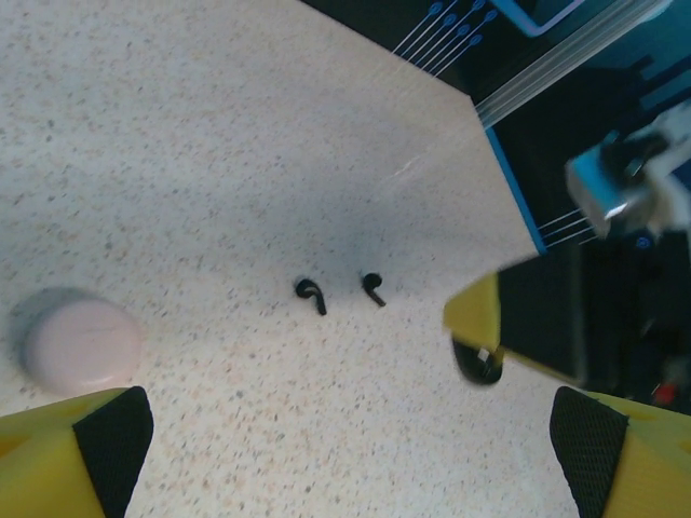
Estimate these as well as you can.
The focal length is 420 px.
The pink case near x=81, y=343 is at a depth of 198 mm.
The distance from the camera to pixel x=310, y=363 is 305 mm.
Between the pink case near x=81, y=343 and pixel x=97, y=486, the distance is 144 mm.
